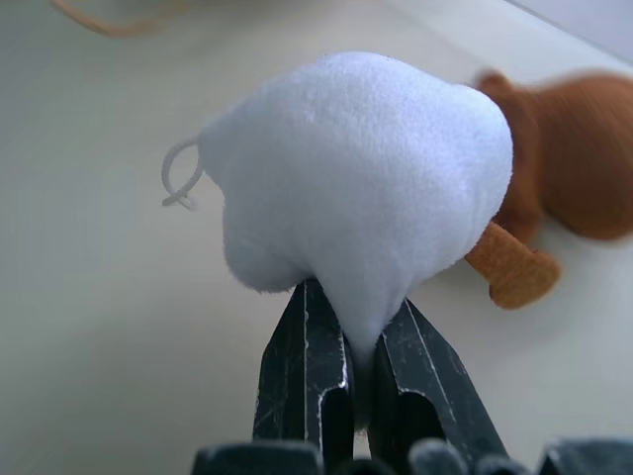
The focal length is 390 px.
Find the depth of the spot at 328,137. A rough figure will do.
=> 7 centimeters.
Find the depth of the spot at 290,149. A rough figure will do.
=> 7 centimeters.
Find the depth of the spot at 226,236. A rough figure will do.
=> 8 centimeters.
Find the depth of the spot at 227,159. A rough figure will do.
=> 8 centimeters.
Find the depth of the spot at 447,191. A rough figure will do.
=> 7 centimeters.
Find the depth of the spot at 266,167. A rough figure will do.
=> 7 centimeters.
